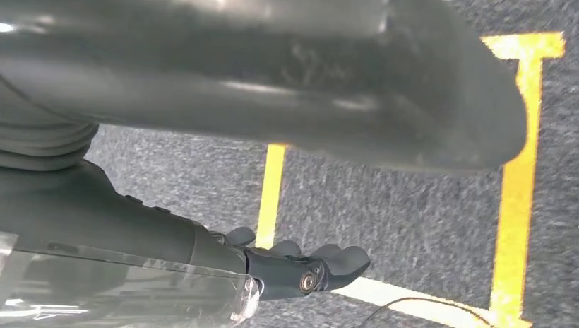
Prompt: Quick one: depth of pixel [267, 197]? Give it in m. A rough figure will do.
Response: 0.68 meters

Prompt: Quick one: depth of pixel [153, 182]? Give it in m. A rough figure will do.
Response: 0.82 meters

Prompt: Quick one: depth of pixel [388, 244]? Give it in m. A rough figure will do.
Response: 0.57 meters

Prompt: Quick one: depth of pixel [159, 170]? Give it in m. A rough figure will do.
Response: 0.81 meters

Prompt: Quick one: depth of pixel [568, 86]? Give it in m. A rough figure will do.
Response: 0.48 meters

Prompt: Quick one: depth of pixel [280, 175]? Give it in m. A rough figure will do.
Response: 0.67 meters

